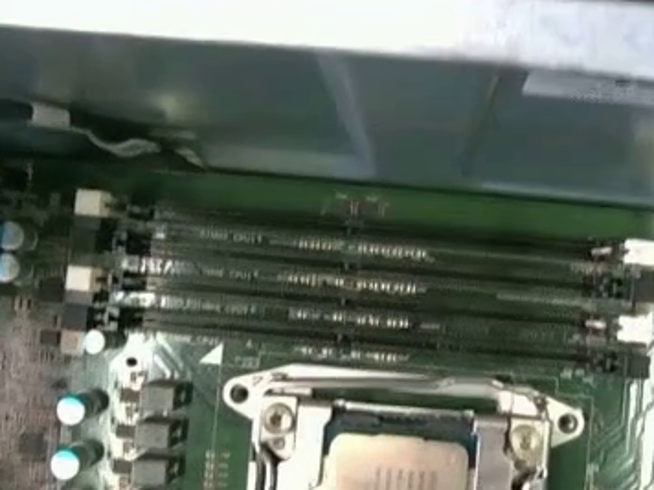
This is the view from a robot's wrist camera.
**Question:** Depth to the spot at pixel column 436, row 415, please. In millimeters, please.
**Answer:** 202 mm

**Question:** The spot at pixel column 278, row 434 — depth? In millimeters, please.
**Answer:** 206 mm

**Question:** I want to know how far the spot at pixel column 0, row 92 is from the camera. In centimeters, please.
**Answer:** 16.4 cm

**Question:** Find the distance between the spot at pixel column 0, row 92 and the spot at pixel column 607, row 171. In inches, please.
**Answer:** 5.2 in

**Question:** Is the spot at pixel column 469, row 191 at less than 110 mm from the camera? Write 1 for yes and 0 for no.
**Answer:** 0

